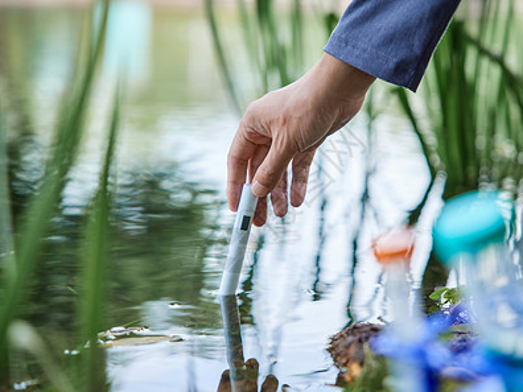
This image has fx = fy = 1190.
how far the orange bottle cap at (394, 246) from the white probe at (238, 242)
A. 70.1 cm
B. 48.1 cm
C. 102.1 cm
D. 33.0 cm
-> B.
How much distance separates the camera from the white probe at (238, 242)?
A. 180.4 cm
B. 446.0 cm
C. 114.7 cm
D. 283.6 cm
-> C.
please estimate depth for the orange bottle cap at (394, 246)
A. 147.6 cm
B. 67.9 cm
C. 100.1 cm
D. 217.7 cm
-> B.
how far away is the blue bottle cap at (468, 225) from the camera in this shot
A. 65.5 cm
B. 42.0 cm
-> A.
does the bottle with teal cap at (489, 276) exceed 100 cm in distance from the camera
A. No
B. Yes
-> A.
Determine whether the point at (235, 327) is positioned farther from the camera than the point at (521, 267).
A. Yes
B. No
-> B.
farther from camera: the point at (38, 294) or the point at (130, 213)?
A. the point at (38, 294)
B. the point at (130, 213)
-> B.
